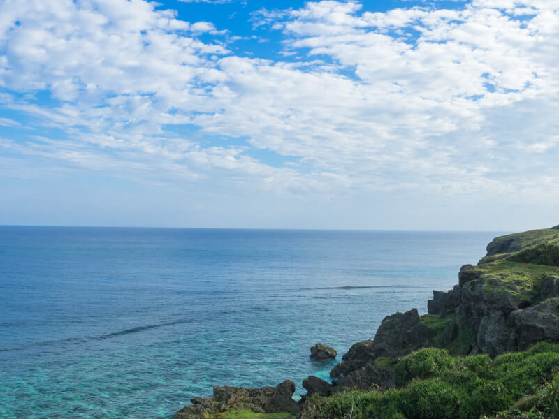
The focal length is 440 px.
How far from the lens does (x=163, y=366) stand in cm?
5014

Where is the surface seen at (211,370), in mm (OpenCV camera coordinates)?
(-7538, 18236, 48601)

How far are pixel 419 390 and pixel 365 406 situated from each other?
2698 millimetres

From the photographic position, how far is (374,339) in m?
51.9

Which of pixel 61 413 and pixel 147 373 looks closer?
pixel 61 413

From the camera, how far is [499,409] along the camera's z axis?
1667 cm

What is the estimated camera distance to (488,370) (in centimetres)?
2080

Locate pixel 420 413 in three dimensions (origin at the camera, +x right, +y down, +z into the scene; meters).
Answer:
(6.34, 9.18, 18.70)

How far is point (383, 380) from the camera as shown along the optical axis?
3341cm

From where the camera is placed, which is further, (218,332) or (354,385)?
(218,332)

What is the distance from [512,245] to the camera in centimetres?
7134

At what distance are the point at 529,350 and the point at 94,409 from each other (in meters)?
35.3

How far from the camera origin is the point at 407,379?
86.9 feet

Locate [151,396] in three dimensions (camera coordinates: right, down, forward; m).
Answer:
(-12.09, 17.91, 41.39)

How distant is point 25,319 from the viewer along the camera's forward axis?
6970 centimetres

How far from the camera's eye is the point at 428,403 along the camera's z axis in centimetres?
1885

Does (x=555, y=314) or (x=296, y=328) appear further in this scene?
(x=296, y=328)

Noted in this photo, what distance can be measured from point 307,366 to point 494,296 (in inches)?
1013

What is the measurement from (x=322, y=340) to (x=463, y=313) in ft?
87.5

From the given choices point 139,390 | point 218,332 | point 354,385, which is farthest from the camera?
point 218,332

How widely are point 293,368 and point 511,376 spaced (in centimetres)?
3442

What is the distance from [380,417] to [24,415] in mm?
33454

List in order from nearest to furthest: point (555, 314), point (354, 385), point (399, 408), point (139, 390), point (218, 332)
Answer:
point (399, 408) → point (555, 314) → point (354, 385) → point (139, 390) → point (218, 332)
